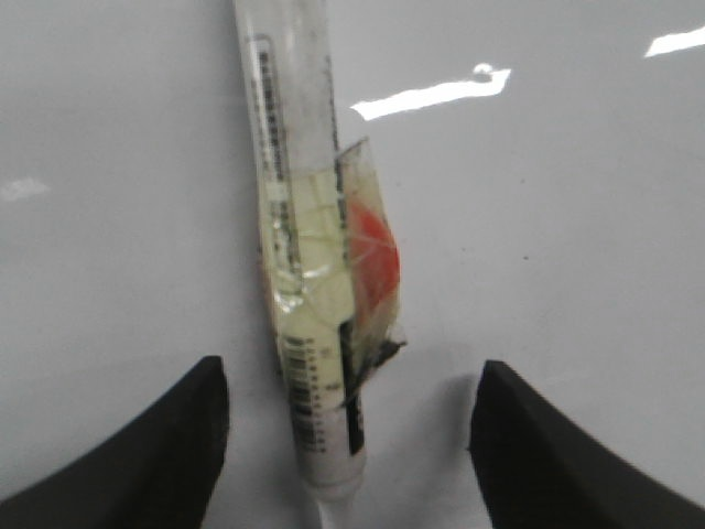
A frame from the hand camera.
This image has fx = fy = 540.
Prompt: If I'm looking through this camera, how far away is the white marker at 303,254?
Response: 9.7 centimeters

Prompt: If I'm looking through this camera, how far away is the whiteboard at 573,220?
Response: 12.6 centimeters

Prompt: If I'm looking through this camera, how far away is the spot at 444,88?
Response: 11.7 centimeters

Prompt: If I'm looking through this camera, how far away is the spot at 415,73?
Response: 11.5 centimeters

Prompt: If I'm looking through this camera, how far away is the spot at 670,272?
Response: 13.1 centimeters

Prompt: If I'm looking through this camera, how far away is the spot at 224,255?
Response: 11.9 centimeters

